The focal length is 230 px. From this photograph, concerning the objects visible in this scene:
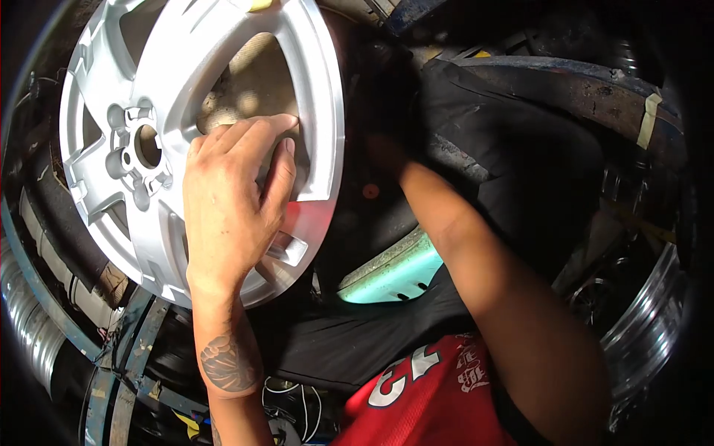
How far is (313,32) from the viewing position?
4.41 inches

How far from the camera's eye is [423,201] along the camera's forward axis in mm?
334

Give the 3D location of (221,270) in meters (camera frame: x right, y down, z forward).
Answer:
(-0.093, 0.038, 0.148)

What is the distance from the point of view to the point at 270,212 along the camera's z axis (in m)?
0.157

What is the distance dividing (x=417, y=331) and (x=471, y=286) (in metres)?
0.199

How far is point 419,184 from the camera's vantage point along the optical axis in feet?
1.154

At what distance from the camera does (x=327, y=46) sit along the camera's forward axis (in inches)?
4.61

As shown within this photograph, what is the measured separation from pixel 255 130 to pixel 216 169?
39 millimetres

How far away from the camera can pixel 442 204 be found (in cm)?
29.7

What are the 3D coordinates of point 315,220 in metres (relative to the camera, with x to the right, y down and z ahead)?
(-0.026, 0.001, 0.192)

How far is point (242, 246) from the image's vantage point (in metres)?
0.151

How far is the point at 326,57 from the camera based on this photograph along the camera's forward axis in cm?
12.1

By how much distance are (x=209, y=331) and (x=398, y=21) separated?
0.557 meters

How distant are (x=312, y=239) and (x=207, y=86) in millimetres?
172

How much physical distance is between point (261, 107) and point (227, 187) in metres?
0.262

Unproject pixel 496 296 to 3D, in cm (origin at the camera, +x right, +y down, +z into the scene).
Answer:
(14.4, 7.5, 17.6)

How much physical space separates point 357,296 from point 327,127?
1.138 ft

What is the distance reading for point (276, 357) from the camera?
29.1 centimetres
